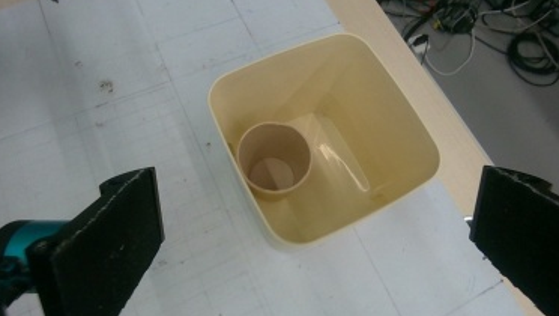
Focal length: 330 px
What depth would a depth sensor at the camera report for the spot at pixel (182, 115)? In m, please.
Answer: about 0.413 m
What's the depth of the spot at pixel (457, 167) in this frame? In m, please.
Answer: about 0.429 m
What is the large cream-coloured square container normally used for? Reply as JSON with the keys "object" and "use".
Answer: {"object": "cream square container", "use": "holding or storing things"}
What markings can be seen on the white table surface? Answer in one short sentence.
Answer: It has faint thin lines and a few dark smudges.
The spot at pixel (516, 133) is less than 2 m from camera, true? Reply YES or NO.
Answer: YES
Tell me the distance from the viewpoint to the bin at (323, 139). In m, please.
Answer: about 0.414 m
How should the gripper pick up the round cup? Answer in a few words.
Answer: Grip its rim gently from above.
